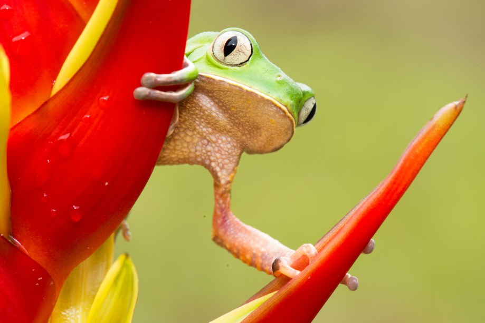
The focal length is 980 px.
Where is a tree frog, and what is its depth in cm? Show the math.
Pixel: (233, 129)
Edge pixels: (207, 32), (268, 272)
Apparent span = sqrt((268 - 207)^2 + (272 - 32)^2) = 248 px
Real span ≈ 4.7 cm
Depth = focal length * real span / apparent span = 980 * 4.7 / 248 = 18.6 cm
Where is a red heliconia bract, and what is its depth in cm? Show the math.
Pixel: (350, 233)
Edge pixels: (271, 322), (464, 99)
Apparent span = sqrt((464 - 271)^2 + (322 - 99)^2) = 295 px
Real span ≈ 4.9 cm
Depth = focal length * real span / apparent span = 980 * 4.9 / 295 = 16.3 cm
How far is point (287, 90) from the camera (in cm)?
18.5
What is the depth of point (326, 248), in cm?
16.4
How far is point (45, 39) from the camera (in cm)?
15.1
